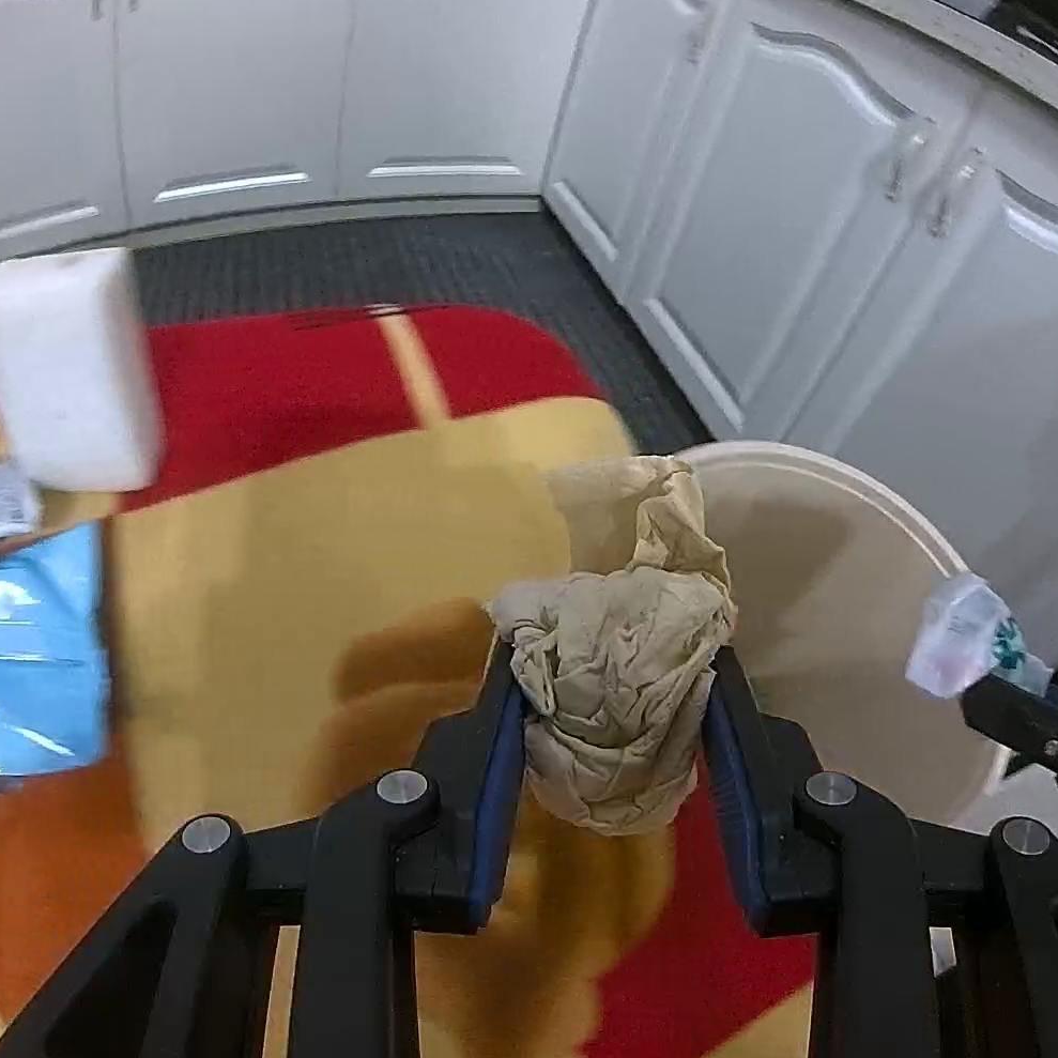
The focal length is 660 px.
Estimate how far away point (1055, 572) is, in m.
0.539
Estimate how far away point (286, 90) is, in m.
0.940
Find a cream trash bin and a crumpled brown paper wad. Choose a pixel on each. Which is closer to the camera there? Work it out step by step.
Cream trash bin: at (870, 547), depth ≈ 43.3 cm
Crumpled brown paper wad: at (624, 667), depth ≈ 10.9 cm
Compare the depths: 10.9 < 43.3
Answer: crumpled brown paper wad
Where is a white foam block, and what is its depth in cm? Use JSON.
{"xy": [62, 365], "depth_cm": 14.7}
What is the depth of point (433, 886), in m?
0.064
